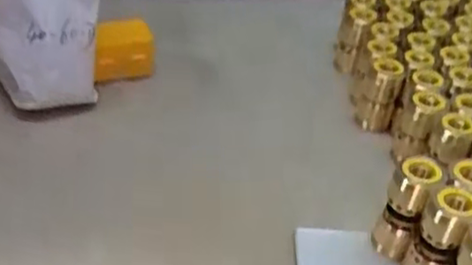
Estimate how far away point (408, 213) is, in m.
0.554
